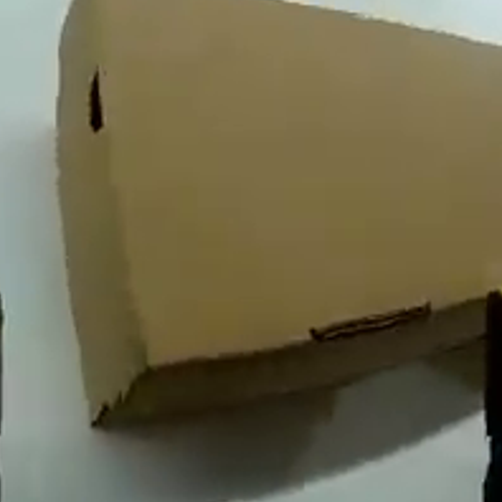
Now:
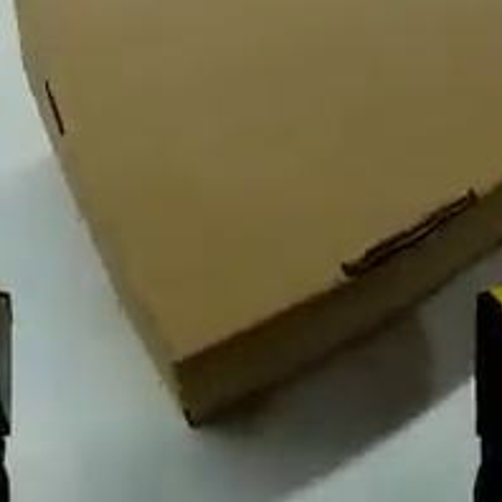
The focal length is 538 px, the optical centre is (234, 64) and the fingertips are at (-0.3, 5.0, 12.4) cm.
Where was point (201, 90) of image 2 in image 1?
[237, 141]
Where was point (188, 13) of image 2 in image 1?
[239, 67]
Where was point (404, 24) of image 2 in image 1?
[416, 147]
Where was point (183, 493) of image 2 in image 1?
[80, 485]
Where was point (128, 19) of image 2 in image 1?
[186, 49]
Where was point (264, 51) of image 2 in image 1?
[295, 128]
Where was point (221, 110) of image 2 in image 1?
[250, 166]
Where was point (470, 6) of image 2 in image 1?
[474, 152]
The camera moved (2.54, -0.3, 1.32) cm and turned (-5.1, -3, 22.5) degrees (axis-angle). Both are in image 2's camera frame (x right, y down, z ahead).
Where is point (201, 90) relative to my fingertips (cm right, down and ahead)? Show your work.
Same point in image 1: (237, 141)
Lens distortion: small
Without the rotation = (237, 141) rotated by (5.1, 3, -22.5) degrees = (284, 82)
Parallax in x = 284 - 201 = 83 px
Pixels from centre = 284 - 234 = 50 px
Depth = (focal length * move right - pixels from centre * move ahead) / parallax = (538 * 2.54 - 50 * 1.32) / 83 = (1366.52 - 66) / 83 = 1300.52 / 83 = 15.7 cm
Right of the camera = (x - centre x) * depth / focal length = (201 - 234) * 15.7 / 538 = -1.0 cm
Down from the camera = (y - centre y) * depth / focal length = (90 - 64) * 15.7 / 538 = 0.8 cm
Offset = (right, down, depth) - fingertips = (-1.0, 0.8, 15.7) - (-0.3, 5.0, 12.4) = (-0.7, -4.2, 3.3) cm
Is that point where the fingertips would close? no
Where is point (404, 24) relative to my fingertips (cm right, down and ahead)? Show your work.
Same point in image 1: (416, 147)
Lens distortion: too large to triangulate
Depth ≈ 17.5 cm
Right of the camera ≈ 5.7 cm
Down from the camera ≈ -1.4 cm
Offset = (right, down, depth) - fingertips = (5.7, -1.4, 17.5) - (-0.3, 5.0, 12.4) = (6.0, -6.4, 5.1) cm
Is that point where the fingertips would close? no
